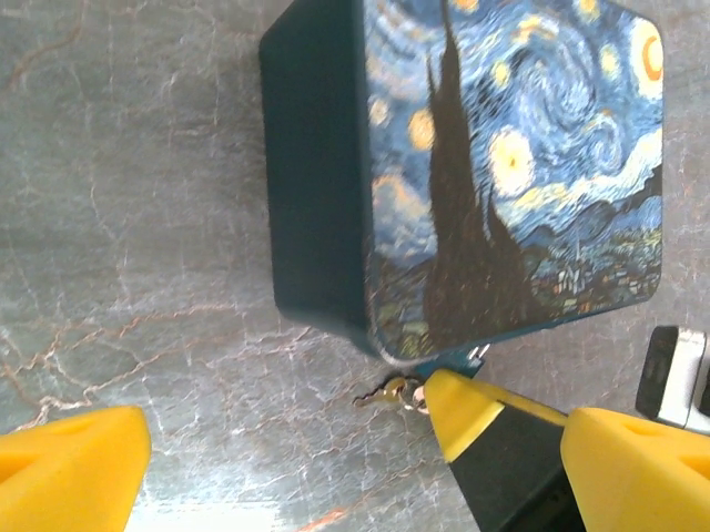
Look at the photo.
Q1. The spot at (398, 64) or the key at (388, 391): which one is nearer the camera?
Options: the spot at (398, 64) | the key at (388, 391)
A1. the spot at (398, 64)

Q2. What's the camera depth reading for the spot at (456, 121)?
Options: 28.4 cm | 13.2 cm
A2. 13.2 cm

Q3. Judging from the image, how far is the key at (388, 391) from the spot at (64, 164)?
Options: 16.6 cm | 7.8 cm
A3. 16.6 cm

Q4. Give me the direct distance from the spot at (398, 64) to the spot at (456, 121).
A4. 2.5 cm

Q5. Which is further into the scene, the spot at (64, 164) or the spot at (624, 68)?
Options: the spot at (624, 68) | the spot at (64, 164)
A5. the spot at (624, 68)

Q6. Let me know the depth of the spot at (232, 63).
Options: 27.2 cm | 17.0 cm
A6. 17.0 cm

Q7. Distance from camera to the spot at (243, 410): does it exceed 10 cm?
Options: No | Yes
A7. Yes

